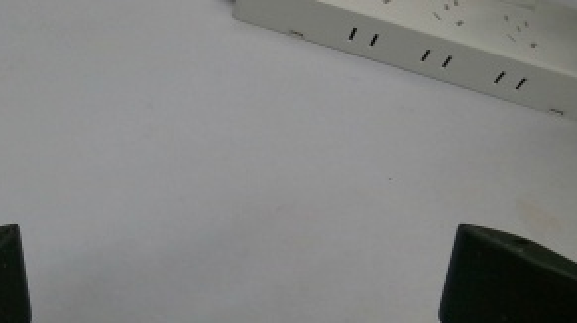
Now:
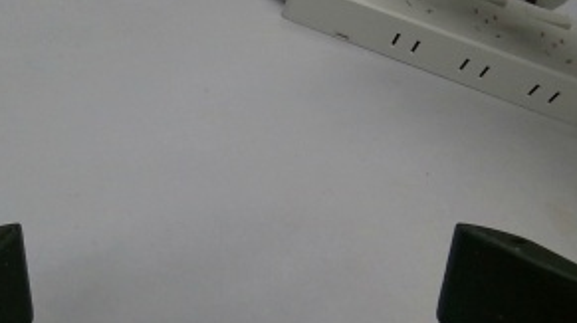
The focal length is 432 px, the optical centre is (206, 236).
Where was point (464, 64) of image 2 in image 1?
[426, 55]
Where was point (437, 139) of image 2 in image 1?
[400, 139]
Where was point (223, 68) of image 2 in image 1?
[168, 79]
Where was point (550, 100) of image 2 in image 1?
[517, 87]
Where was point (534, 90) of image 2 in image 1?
[500, 77]
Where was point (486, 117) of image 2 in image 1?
[452, 110]
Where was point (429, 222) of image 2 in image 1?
[392, 233]
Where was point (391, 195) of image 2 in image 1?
[351, 205]
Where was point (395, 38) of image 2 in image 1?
[352, 33]
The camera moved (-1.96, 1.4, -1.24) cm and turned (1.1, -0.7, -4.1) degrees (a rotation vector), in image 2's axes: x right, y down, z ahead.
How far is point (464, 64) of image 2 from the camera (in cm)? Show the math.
Same point in image 1: (426, 55)
Lens distortion: small
Without the rotation = (426, 55) rotated by (-1.1, 0.7, 4.1) degrees = (443, 80)
Parallax in x = 443 - 464 = -21 px
Pixels from centre = 443 - 206 = 237 px
Depth = (focal length * move right - pixels from centre * move ahead) / parallax = (432 * (-1.96) - 237 * (-1.24)) / (-21) = (-846.72 - (-293.88)) / (-21) = -552.84 / (-21) = 26.3 cm
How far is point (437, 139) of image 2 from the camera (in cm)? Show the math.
Same point in image 1: (400, 139)
Lens distortion: small
Without the rotation = (400, 139) rotated by (-1.1, 0.7, 4.1) degrees = (412, 161)
Parallax in x = 412 - 437 = -25 px
Pixels from centre = 412 - 206 = 206 px
Depth = (focal length * move right - pixels from centre * move ahead) / parallax = (432 * (-1.96) - 206 * (-1.24)) / (-25) = (-846.72 - (-255.44)) / (-25) = -591.28 / (-25) = 23.7 cm
